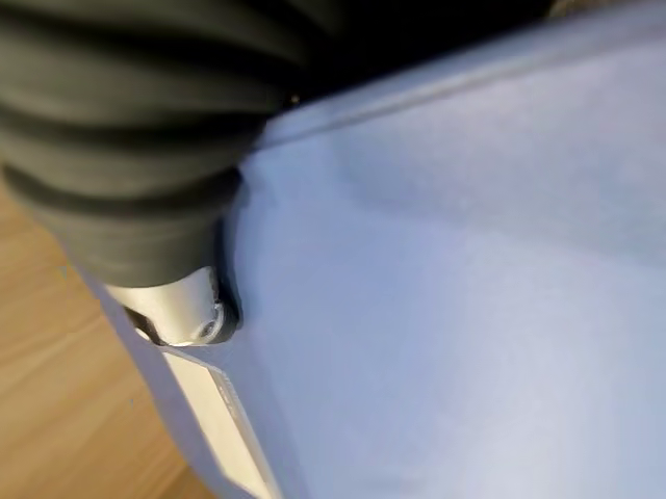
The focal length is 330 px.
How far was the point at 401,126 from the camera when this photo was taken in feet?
0.20

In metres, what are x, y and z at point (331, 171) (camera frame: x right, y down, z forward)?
(0.003, -0.021, 0.074)

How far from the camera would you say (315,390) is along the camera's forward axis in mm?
119

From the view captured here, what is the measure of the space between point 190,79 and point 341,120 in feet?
0.10

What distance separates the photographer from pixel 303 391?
0.12 metres

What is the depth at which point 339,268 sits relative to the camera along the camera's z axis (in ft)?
0.28

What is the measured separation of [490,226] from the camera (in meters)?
0.06

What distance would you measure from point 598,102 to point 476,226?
0.084ft

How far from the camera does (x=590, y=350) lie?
62mm

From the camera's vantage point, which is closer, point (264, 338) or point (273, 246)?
point (273, 246)

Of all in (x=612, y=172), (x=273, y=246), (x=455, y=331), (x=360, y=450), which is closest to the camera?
(x=612, y=172)

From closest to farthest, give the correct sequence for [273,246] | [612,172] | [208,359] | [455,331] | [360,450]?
[612,172], [455,331], [273,246], [360,450], [208,359]

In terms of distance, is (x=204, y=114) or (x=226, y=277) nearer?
(x=204, y=114)

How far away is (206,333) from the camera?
120mm

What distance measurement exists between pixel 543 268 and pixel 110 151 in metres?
0.09

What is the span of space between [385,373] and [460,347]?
2.5 cm

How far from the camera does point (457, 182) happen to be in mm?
63

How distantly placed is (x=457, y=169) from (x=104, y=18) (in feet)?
0.22

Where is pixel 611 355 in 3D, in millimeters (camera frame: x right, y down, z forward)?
(55, 17, 61)

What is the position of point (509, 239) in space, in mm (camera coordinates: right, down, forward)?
(36, -5, 62)

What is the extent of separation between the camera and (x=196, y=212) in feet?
0.29

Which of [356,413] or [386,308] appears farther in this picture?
[356,413]

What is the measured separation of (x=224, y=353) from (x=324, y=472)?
0.07m
